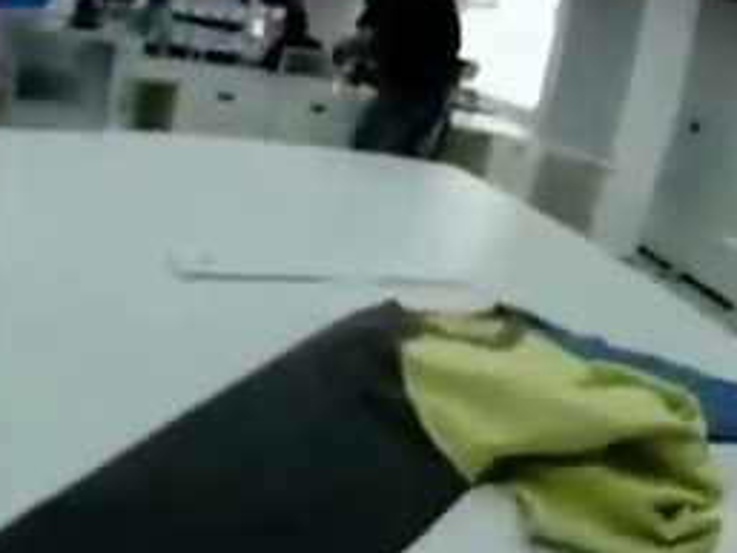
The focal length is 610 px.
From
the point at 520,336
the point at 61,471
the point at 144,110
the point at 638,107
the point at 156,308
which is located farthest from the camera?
the point at 638,107

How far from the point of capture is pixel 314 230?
0.646m

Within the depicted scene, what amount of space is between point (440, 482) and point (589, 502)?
0.085m

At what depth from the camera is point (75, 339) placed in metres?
0.338

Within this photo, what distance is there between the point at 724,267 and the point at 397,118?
338.9cm

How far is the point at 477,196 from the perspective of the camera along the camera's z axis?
1.068m

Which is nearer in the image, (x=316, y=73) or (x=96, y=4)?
(x=316, y=73)

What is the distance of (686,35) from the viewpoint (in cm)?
407.9

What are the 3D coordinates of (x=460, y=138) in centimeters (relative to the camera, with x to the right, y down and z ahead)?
(49.1, -70.8, 308.1)

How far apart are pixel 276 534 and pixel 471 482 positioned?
0.380 ft

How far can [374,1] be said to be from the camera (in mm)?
2447

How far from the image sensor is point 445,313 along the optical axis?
20.40 inches

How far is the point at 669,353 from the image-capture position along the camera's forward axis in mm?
601

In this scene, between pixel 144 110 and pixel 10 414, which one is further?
pixel 144 110

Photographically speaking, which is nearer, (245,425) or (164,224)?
(245,425)

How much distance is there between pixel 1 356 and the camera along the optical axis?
29.9 cm

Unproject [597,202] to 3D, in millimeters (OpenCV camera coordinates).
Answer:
(1619, -547, 4041)

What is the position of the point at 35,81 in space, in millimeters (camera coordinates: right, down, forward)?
(-1157, -756, 1907)

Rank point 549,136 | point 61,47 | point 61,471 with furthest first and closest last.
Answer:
point 549,136 > point 61,47 > point 61,471

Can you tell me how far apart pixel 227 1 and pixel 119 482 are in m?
6.020

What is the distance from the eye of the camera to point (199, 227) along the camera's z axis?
57.5cm

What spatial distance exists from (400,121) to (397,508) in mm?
2299

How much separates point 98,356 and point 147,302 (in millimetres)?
83
